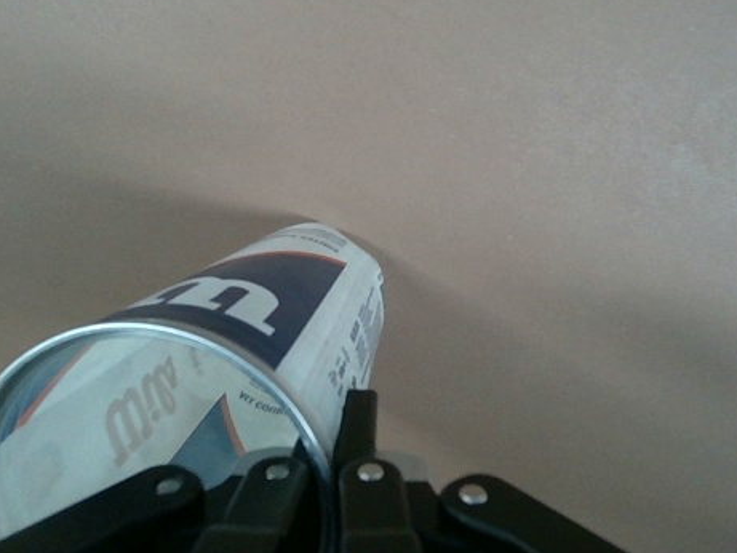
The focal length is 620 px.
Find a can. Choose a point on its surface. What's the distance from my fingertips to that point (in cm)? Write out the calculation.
Where the fingertips would meet: at (343, 450), depth ≈ 16.4 cm
Can: at (179, 400), depth ≈ 19.1 cm
Forward = object depth - fingertip depth = 19.1 - 16.4 = 2.7 cm
Right of the fingertips ≈ -5.2 cm
Down from the fingertips ≈ -0.5 cm
Total distance = sqrt(forward^2 + right^2 + down^2) = sqrt(2.7^2 + (-5.2)^2 + (-0.5)^2) = 5.9 cm
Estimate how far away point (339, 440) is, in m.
0.134
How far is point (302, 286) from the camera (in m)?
0.177
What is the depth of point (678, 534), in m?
0.353
